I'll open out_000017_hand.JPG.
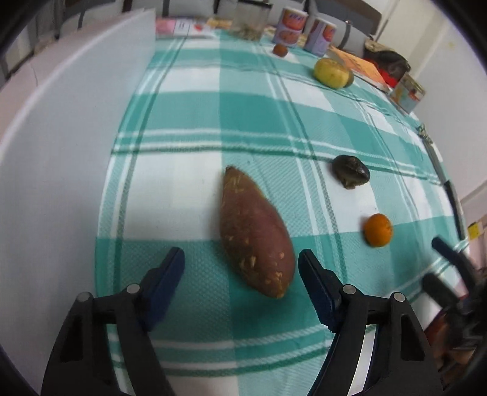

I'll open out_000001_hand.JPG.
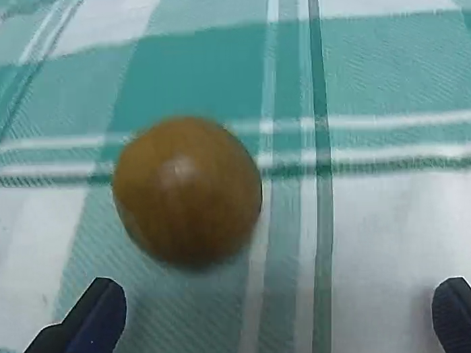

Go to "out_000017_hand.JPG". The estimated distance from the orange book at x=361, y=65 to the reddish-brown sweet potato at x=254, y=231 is 26 inches.
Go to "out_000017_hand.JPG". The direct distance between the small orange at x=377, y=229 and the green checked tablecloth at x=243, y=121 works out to 7 inches.
